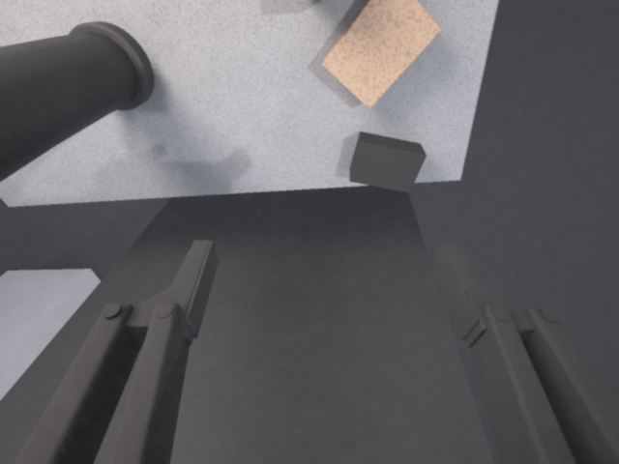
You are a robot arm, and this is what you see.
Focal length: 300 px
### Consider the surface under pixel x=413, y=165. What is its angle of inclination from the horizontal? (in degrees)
0°

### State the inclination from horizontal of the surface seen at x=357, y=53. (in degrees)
0°

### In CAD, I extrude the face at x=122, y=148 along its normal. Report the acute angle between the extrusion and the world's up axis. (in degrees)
0°

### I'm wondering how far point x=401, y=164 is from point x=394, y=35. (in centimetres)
13.4 cm

